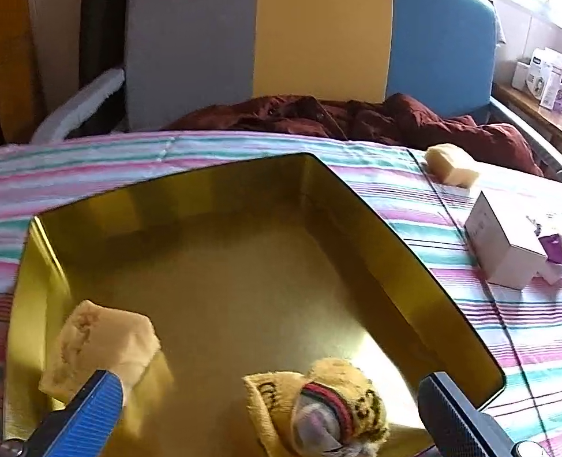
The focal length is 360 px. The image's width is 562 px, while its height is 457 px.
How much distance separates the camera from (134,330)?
19.6 centimetres

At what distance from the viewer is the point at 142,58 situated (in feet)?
2.962

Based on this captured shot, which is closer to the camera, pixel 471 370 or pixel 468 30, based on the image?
pixel 471 370

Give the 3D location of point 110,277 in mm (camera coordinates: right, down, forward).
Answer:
(-147, 40, 280)

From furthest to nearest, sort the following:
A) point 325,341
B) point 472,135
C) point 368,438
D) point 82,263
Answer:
point 472,135 → point 82,263 → point 325,341 → point 368,438

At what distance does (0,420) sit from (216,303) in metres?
0.198

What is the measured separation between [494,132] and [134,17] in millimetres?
979

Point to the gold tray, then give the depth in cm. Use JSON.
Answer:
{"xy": [179, 211], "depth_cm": 33.9}

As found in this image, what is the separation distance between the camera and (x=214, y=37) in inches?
35.02

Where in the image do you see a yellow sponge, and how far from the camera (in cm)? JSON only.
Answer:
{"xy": [104, 344], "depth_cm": 18.8}

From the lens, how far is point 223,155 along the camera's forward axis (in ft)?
1.500

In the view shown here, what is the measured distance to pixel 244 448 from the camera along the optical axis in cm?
18.4

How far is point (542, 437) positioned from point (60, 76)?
5.368ft

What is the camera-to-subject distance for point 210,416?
198 mm

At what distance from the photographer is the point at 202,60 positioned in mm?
917

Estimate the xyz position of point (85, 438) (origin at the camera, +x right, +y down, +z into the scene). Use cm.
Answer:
(-5.3, 5.6, 7.4)

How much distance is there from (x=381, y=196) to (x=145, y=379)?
31.8 centimetres

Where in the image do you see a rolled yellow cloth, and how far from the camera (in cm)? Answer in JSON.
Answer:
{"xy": [323, 413], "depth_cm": 14.6}

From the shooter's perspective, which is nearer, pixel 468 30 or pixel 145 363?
pixel 145 363

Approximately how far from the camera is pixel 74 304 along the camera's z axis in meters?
0.254
